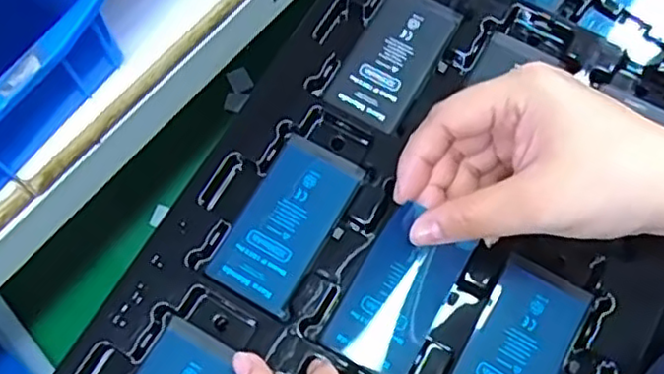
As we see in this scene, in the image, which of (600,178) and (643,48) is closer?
(600,178)

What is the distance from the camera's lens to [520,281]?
0.318 metres

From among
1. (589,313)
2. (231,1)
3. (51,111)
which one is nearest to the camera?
(589,313)

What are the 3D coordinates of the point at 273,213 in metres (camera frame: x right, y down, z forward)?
(-0.029, 0.013, 0.332)

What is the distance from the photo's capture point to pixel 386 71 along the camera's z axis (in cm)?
35.8

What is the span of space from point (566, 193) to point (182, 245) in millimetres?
176

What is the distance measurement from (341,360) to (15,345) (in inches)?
14.06

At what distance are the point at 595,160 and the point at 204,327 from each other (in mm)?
190

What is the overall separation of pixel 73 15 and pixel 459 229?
0.207 m

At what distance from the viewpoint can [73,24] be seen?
0.318 m

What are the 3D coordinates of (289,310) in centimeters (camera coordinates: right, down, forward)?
(-2.0, 5.8, 31.3)

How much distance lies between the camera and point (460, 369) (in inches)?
12.04

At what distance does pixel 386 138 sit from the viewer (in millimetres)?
343

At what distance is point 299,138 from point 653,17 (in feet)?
1.507

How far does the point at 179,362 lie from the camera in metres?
0.306

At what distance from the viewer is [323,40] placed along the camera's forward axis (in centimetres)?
36.1

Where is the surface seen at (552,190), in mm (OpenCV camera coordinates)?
(87, 1, 263)

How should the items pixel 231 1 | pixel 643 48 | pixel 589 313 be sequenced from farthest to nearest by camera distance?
pixel 643 48
pixel 231 1
pixel 589 313

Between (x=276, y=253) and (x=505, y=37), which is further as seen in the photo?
(x=505, y=37)

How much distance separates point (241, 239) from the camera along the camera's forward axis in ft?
1.073

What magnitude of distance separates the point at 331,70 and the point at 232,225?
3.91 inches

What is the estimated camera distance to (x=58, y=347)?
1.804 ft

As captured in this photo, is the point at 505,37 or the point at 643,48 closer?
the point at 505,37
